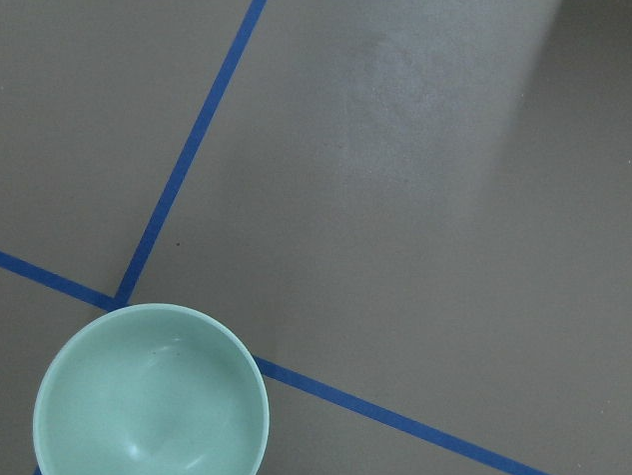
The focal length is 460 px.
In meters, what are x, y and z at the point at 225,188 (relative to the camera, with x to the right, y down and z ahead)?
(-0.067, -0.036, 0.338)

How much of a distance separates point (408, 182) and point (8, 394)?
1.052 ft

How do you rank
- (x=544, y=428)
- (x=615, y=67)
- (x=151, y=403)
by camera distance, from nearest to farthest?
(x=151, y=403) → (x=544, y=428) → (x=615, y=67)

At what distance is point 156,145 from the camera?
337 mm

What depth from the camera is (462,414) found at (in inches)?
13.17

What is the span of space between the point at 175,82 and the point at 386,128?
0.162 m

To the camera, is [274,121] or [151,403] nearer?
[151,403]

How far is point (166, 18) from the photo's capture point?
0.345 meters

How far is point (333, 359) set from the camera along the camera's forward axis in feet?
1.089

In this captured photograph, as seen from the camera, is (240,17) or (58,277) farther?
(240,17)

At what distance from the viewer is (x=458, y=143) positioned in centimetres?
35.1

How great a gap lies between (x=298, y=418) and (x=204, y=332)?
9.8 centimetres

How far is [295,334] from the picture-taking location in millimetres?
332

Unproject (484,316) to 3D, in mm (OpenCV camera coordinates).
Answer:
(125, 58, 341)

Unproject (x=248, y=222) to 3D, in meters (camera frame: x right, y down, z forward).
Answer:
(-0.050, -0.011, 0.337)

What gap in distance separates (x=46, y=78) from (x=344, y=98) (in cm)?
22.0

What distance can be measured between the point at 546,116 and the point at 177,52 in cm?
28.7

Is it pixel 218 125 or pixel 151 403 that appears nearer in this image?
pixel 151 403

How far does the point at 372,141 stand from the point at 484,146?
86 mm

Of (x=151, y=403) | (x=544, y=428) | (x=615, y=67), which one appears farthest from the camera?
(x=615, y=67)

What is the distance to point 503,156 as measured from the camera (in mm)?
352

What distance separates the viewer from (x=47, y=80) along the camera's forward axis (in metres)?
0.336

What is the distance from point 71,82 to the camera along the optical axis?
1.105 feet
